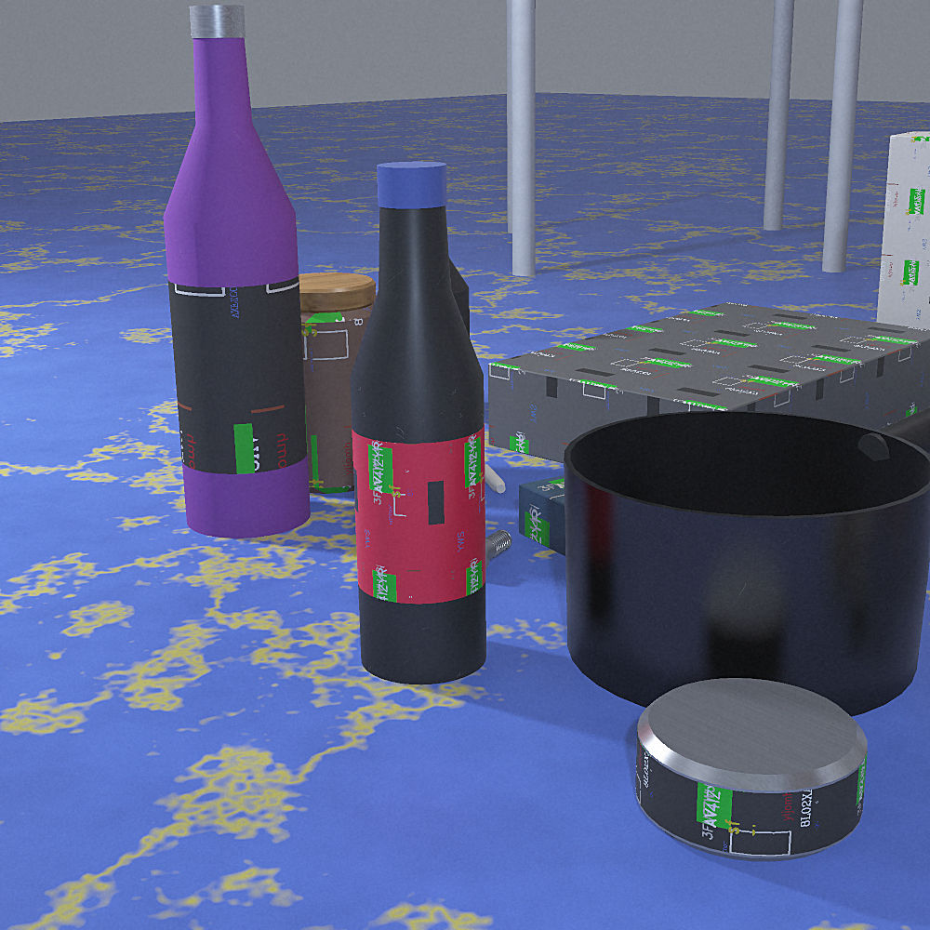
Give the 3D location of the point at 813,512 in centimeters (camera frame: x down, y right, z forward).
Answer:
(2.5, 18.0, 72.3)

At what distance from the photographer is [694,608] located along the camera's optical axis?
588mm

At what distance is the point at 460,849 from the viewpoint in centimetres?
51.1

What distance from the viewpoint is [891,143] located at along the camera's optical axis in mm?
1082

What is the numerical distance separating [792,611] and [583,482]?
10.6 centimetres

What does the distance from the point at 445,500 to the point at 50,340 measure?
0.874 m

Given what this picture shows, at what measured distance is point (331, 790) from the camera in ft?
1.809

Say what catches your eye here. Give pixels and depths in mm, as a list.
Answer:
- plug (494, 480): 904 mm
- pot (749, 572): 576 mm

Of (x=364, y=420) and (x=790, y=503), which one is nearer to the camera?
(x=364, y=420)

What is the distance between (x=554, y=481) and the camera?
2.709 ft

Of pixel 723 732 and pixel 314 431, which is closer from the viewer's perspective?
pixel 723 732

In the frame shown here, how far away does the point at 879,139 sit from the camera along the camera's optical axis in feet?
12.113

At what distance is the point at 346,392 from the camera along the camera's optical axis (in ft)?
2.908

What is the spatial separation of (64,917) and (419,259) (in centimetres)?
29.5

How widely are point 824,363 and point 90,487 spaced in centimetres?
51.0

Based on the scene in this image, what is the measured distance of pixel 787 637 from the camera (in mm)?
584

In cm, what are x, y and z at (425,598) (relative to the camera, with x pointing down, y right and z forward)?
(6.0, -1.8, 62.8)

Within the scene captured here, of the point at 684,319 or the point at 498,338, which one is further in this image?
the point at 498,338
